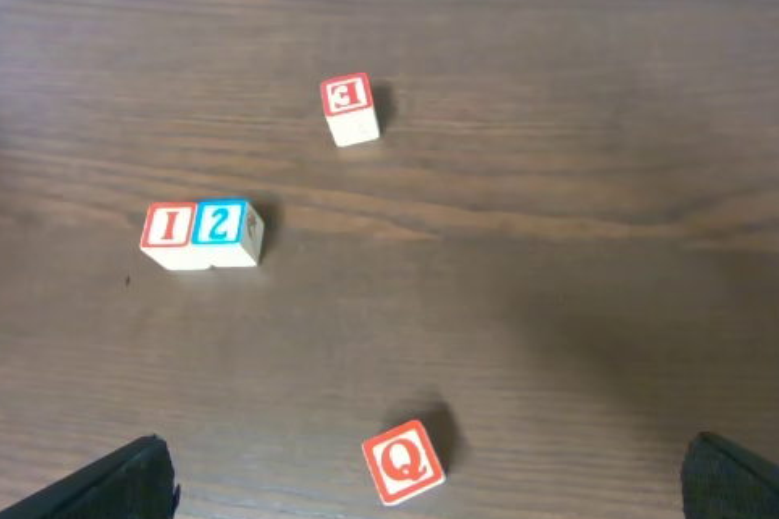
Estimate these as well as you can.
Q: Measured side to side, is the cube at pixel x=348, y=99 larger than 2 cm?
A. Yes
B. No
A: A
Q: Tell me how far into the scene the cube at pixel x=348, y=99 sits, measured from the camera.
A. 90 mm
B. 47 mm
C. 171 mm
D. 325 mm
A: D
